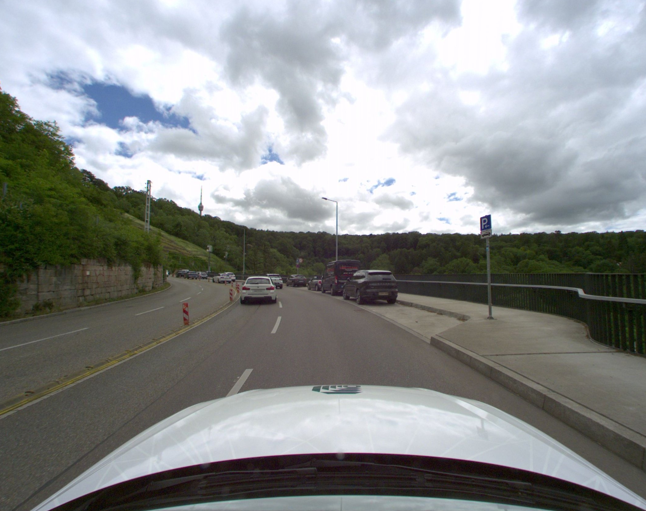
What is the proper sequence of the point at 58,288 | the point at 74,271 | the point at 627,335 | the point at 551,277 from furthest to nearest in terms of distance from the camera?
1. the point at 74,271
2. the point at 58,288
3. the point at 551,277
4. the point at 627,335

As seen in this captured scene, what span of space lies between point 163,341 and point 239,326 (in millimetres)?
2254

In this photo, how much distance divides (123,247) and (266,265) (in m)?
49.1

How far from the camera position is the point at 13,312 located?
10681mm

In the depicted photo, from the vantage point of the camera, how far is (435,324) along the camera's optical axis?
8.62 meters

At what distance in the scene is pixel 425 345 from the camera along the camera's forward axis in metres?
6.17

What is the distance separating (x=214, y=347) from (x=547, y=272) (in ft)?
33.6

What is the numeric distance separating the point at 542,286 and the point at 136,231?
25.2 m

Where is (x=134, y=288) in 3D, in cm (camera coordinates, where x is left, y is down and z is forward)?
(1275, 223, 2058)

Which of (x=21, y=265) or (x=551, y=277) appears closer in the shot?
(x=551, y=277)

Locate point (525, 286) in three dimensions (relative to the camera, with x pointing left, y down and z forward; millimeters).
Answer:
(-7307, 1110, 10423)

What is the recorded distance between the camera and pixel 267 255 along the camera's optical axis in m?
66.5

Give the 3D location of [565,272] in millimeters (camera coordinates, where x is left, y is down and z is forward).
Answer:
(-7264, 497, 8631)

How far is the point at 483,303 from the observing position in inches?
494

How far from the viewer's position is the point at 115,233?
1828 cm

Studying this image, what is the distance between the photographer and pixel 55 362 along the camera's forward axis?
5.61 metres

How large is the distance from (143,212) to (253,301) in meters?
16.9

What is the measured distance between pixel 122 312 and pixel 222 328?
715cm

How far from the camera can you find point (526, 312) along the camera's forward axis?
371 inches

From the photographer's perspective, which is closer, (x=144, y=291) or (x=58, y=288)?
(x=58, y=288)

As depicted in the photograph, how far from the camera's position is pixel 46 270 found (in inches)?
487

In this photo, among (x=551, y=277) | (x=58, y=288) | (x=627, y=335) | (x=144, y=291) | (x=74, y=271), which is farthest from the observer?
(x=144, y=291)

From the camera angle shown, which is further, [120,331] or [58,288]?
[58,288]
